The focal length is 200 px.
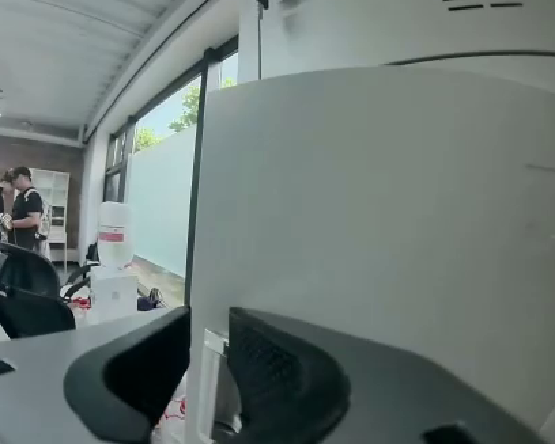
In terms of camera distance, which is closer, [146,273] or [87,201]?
[146,273]

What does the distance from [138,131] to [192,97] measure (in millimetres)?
1232

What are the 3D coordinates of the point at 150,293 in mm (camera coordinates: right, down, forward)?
(-1120, 692, 1582)

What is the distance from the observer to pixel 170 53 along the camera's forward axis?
1.218 meters

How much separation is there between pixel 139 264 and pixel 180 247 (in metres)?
0.921

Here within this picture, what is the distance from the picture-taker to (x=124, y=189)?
2.142 meters

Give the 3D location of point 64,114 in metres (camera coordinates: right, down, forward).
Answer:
(-3.484, -1.885, 1.988)

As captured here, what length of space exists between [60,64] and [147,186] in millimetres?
1863

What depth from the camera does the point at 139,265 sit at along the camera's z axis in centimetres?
194.0

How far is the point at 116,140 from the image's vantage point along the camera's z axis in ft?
8.367

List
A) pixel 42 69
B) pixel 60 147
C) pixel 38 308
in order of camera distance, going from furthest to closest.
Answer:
1. pixel 60 147
2. pixel 42 69
3. pixel 38 308

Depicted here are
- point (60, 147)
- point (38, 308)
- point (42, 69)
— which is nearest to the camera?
point (38, 308)

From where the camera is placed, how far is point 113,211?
105.5 centimetres

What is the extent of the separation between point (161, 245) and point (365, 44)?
1926mm

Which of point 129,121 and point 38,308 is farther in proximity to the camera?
point 129,121

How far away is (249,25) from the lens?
18.6cm

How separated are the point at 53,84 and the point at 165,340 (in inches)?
137.97

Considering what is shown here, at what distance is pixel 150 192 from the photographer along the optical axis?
5.870 ft

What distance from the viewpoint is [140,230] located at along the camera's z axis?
6.235ft

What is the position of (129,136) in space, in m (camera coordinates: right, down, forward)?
(-1.929, -1.183, 2.143)

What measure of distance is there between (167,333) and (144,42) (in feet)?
7.278

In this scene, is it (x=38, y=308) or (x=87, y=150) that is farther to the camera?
(x=87, y=150)

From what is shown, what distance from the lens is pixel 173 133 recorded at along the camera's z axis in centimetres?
159.1
